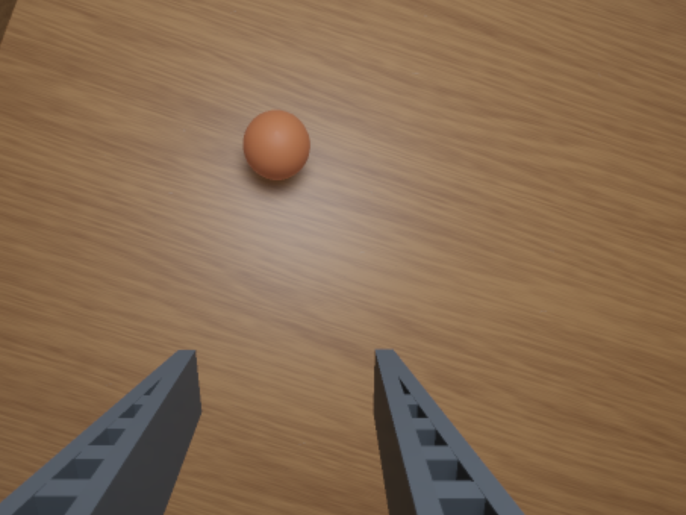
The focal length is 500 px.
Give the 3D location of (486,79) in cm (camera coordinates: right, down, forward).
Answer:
(13.2, -16.5, 49.3)

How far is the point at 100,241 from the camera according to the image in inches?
16.74

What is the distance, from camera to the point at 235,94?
459mm

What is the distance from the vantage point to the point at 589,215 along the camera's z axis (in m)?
0.489

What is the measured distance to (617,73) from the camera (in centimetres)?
51.2

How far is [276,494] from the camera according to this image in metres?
0.417

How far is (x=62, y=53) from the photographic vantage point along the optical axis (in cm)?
44.3

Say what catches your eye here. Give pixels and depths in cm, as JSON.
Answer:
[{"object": "ball", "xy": [276, 144], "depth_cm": 40.1}]

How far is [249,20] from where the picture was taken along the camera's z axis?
1.541 ft

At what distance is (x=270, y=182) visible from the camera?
452 millimetres

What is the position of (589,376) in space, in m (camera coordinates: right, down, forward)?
(0.224, 0.110, 0.469)

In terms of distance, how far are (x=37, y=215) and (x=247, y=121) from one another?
201mm
